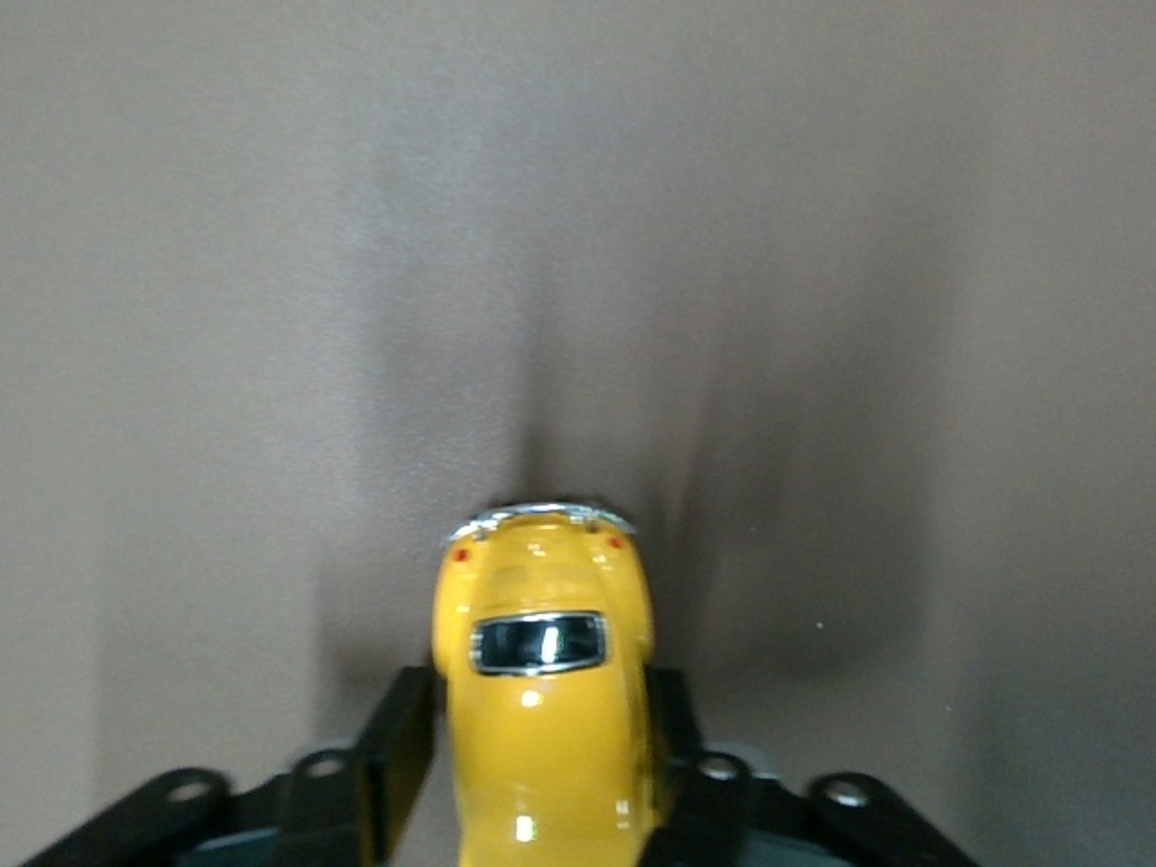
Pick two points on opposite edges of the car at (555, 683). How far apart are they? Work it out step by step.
Real size ≈ 3.9 cm
Opposite edges: (447, 685), (644, 683)
Apparent size = √((644 - 447)² + (685 - 683)²) = 197 px
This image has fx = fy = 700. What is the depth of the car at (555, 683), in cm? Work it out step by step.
Distance = focal length × real size / apparent size = 700 × 3.9 / 197 = 13.9 cm
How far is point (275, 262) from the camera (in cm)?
15.3
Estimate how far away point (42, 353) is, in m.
0.153
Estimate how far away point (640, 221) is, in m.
0.155
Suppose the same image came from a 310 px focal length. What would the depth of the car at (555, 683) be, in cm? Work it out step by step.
Distance = focal length × real size / apparent size = 310 × 3.9 / 197 = 6.1 cm
